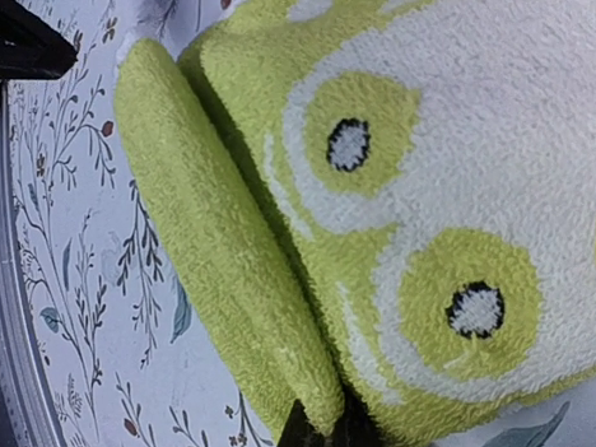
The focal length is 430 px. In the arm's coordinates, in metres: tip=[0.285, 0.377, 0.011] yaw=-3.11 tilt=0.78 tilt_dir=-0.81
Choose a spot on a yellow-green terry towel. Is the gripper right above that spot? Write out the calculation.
Yellow-green terry towel: at (433, 175)
Spot straight below the gripper: (347, 399)
Gap right in the picture ≈ 0.032 m
Gap up in the picture ≈ 0.051 m
Picture right, in the arm's axes = (cos(yaw), sin(yaw)) = (cos(-3.11), sin(-3.11)) = (-1.000, -0.032)
Picture up, in the arm's axes = (-sin(yaw), cos(yaw)) = (0.032, -1.000)
Move = gap right * picture right + gap up * picture up = 0.032 * (-1.000, -0.032) + 0.051 * (0.032, -1.000) = (-0.030, -0.052) m
New position = tip + move = (0.285, 0.377) + (-0.030, -0.052) = (0.255, 0.325) m
Distance to move = sqrt((-0.030)^2 + (-0.052)^2) = 0.060 m
Lined up (within 0.02 m)? 0.060 >= 0.02, so no
